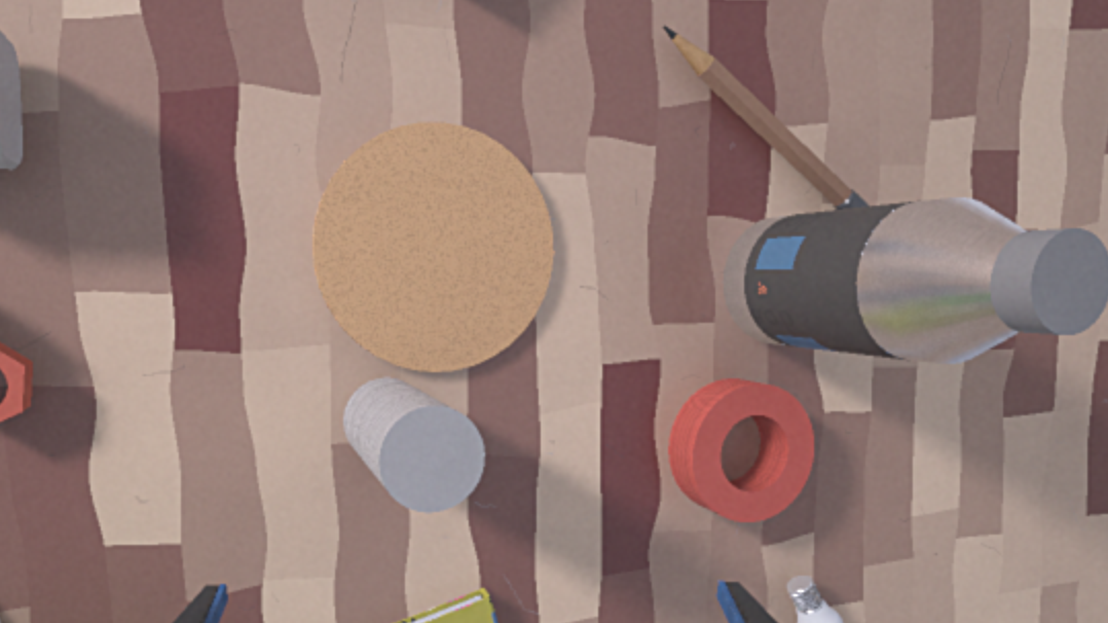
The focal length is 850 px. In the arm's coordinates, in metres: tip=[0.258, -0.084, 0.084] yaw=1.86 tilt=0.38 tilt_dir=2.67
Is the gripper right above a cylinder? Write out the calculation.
Cylinder: pixel (414, 445)
Where the gripper would land: (399, 498)
Gap right in the image ≈ 0.005 m
Gap up in the image ≈ 0.015 m
Image right, in the arm's axes = (cos(yaw), sin(yaw)) = (cos(1.86), sin(1.86)) = (-0.285, 0.958)
Image up, in the arm's axes = (-sin(yaw), cos(yaw)) = (-0.958, -0.285)
Move = gap right × image right + gap up × image up = 0.005 × (-0.285, 0.958) + 0.015 × (-0.958, -0.285) = (-0.016, 0.001) m
New position = tip + move = (0.258, -0.084) + (-0.016, 0.001) = (0.242, -0.083) m
Distance to move = √((-0.016)² + 0.001²) = 0.016 m
Lined up (within 0.02 m)? 0.016 < 0.02, so yes
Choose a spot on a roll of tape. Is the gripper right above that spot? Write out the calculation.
Roll of tape: pixel (771, 461)
Where the gripper would land: (399, 498)
Gap right in the image ≈ 0.173 m
Gap up in the image ≈ -0.013 m (as if seen from straight overhead; perspective puts the point's pixel above the landing spot)
Image right, in the arm's axes = (cos(yaw), sin(yaw)) = (cos(1.86), sin(1.86)) = (-0.285, 0.958)
Image up, in the arm's axes = (-sin(yaw), cos(yaw)) = (-0.958, -0.285)
Move = gap right × image right + gap up × image up = 0.173 × (-0.285, 0.958) + (-0.013) × (-0.958, -0.285) = (-0.037, 0.169) m
New position = tip + move = (0.258, -0.084) + (-0.037, 0.169) = (0.221, 0.085) m
Distance to move = √((-0.037)² + 0.169²) = 0.173 m
Lined up (within 0.02 m)? 0.173 ≥ 0.02, so no
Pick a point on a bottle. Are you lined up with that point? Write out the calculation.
Bottle: pixel (913, 280)
Where the gripper would land: (399, 498)
Gap right in the image ≈ 0.157 m
Gap up in the image ≈ 0.063 m
Image right, in the arm's axes = (cos(yaw), sin(yaw)) = (cos(1.86), sin(1.86)) = (-0.285, 0.958)
Image up, in the arm's axes = (-sin(yaw), cos(yaw)) = (-0.958, -0.285)
Move = gap right × image right + gap up × image up = 0.157 × (-0.285, 0.958) + 0.063 × (-0.958, -0.285) = (-0.105, 0.132) m
New position = tip + move = (0.258, -0.084) + (-0.105, 0.132) = (0.153, 0.048) m
Distance to move = √((-0.105)² + 0.132²) = 0.169 m
Lined up (within 0.02 m)? 0.169 ≥ 0.02, so no
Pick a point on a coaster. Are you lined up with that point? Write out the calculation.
Coaster: pixel (432, 247)
Where the gripper would land: (399, 498)
Gap right in the image ≈ 0.028 m
Gap up in the image ≈ 0.075 m
Image right, in the arm's axes = (cos(yaw), sin(yaw)) = (cos(1.86), sin(1.86)) = (-0.285, 0.958)
Image up, in the arm's axes = (-sin(yaw), cos(yaw)) = (-0.958, -0.285)
Move = gap right × image right + gap up × image up = 0.028 × (-0.285, 0.958) + 0.075 × (-0.958, -0.285) = (-0.080, 0.005) m
New position = tip + move = (0.258, -0.084) + (-0.080, 0.005) = (0.178, -0.079) m
Distance to move = √((-0.080)² + 0.005²) = 0.080 m
Lined up (within 0.02 m)? 0.080 ≥ 0.02, so no
